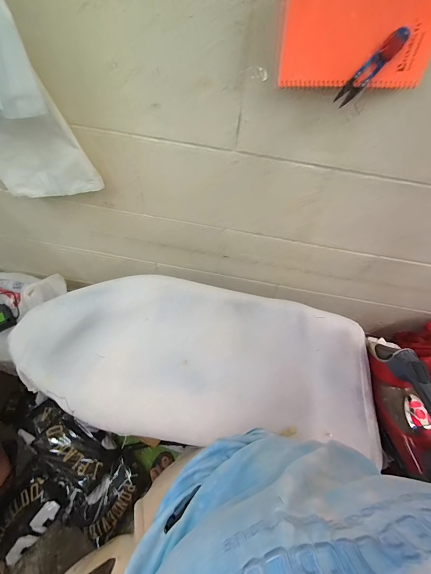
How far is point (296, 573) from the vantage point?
0.145 meters

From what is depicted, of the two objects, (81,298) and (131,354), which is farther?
(81,298)

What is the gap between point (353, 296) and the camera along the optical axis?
0.872 meters

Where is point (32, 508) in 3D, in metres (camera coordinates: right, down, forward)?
(-0.600, 0.725, 0.877)

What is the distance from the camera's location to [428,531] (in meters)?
0.163

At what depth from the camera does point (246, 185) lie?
59.6 cm

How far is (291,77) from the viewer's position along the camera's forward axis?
40.3 cm

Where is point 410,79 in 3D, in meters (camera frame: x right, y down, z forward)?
(0.278, -0.297, 0.382)

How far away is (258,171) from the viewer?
1.831 feet

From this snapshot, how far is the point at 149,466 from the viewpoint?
104.2cm

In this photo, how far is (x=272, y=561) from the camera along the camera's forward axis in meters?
0.150

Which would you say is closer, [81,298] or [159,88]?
[159,88]

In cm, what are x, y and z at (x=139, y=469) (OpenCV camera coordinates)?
(-28.8, 69.5, 101.7)

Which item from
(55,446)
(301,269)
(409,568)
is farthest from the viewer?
(55,446)

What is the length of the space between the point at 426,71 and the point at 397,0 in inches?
4.21

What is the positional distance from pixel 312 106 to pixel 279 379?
496mm

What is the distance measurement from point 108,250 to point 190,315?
1.491ft

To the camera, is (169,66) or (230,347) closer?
(169,66)

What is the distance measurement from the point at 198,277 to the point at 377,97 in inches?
25.40

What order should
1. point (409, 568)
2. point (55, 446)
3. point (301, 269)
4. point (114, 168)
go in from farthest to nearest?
point (55, 446) > point (301, 269) > point (114, 168) > point (409, 568)

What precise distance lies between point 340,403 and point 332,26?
0.610 metres

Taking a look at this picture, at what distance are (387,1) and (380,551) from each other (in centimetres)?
54.6

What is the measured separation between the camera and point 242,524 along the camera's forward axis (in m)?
0.179
